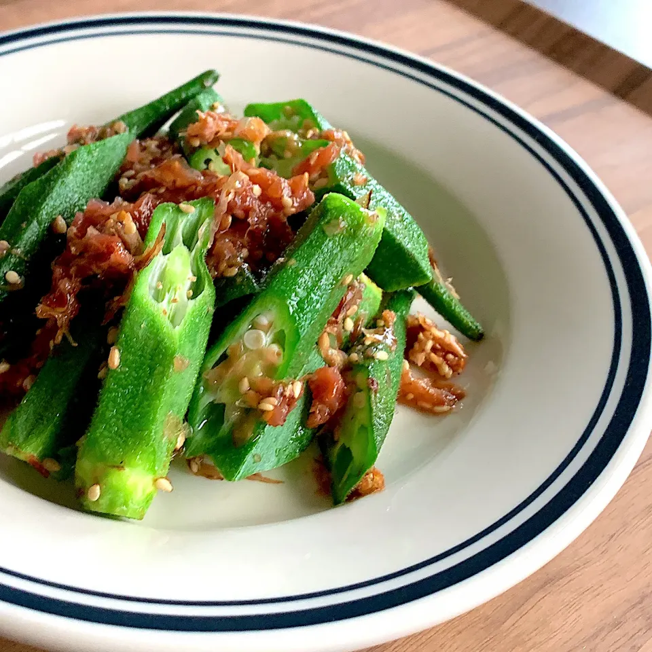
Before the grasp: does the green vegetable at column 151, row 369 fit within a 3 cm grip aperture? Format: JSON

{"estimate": true}

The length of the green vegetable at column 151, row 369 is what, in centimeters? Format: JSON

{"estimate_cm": 5.0}

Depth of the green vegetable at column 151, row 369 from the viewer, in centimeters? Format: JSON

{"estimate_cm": 15.3}

